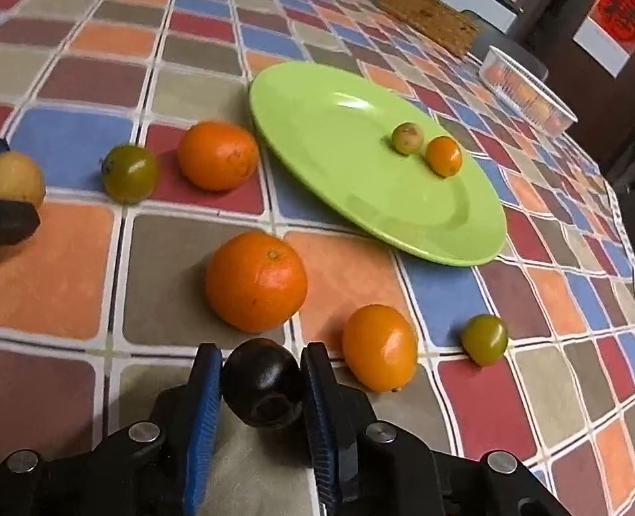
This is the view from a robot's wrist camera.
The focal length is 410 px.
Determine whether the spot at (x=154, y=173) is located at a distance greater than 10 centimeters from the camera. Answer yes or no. Yes
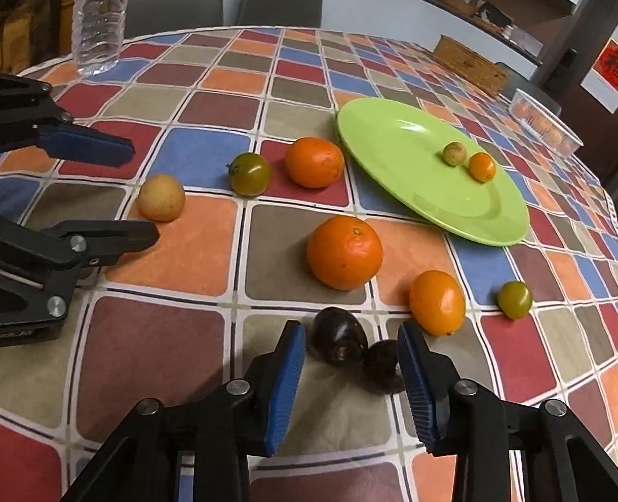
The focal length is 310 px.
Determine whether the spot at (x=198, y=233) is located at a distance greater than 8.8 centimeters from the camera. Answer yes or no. Yes
